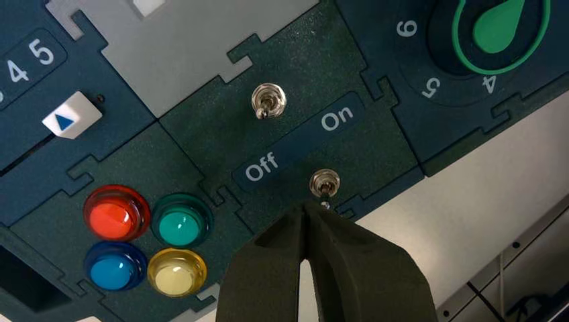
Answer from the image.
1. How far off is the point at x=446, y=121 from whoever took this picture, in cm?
15.6 cm
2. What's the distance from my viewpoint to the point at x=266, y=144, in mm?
151 mm
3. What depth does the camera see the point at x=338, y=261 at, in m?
0.081 m
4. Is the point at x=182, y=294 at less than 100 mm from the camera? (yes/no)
no
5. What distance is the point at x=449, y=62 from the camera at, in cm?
13.5 cm
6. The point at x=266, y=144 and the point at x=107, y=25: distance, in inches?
3.5 in
